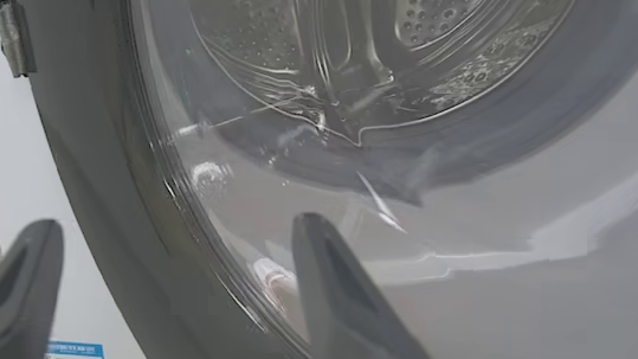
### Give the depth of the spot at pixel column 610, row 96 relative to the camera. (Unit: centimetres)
about 43.7cm

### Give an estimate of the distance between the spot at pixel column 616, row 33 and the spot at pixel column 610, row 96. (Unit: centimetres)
about 4.2cm

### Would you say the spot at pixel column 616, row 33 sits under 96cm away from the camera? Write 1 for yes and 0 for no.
1

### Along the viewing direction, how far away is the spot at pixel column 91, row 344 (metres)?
about 0.511m

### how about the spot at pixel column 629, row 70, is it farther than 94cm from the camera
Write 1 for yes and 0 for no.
0

